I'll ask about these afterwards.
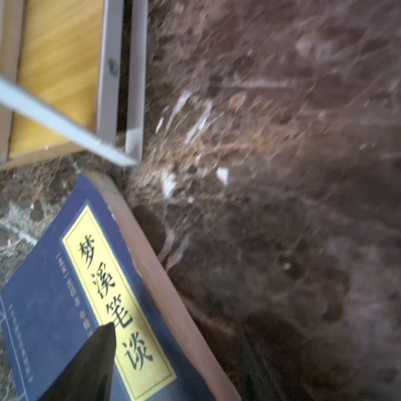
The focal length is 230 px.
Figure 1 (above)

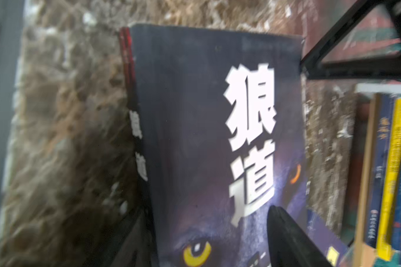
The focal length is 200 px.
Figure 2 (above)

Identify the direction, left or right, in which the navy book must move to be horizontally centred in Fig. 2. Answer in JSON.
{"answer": "left"}

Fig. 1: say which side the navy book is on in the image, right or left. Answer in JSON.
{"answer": "left"}

